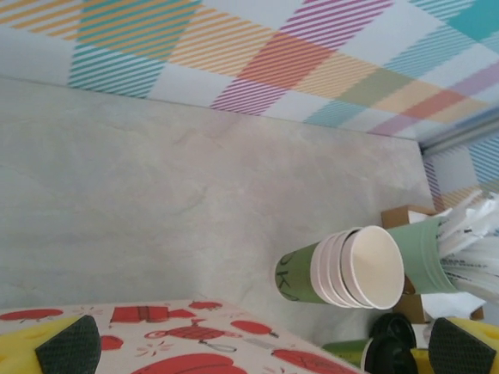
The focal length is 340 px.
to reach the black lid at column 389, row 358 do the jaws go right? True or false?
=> true
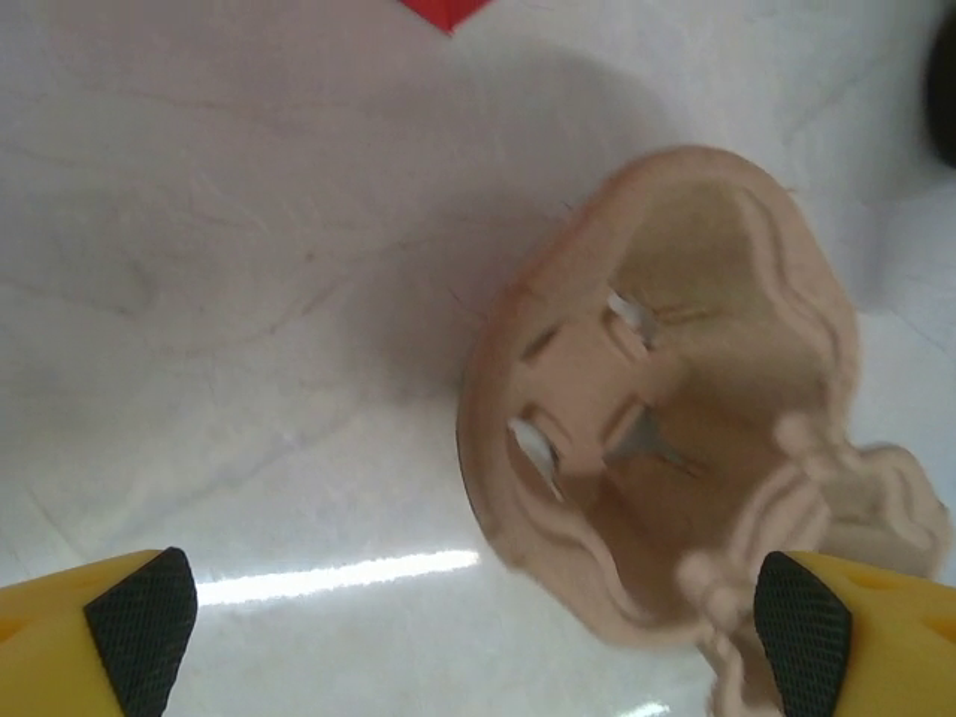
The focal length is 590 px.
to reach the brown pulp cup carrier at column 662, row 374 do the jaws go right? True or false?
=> true
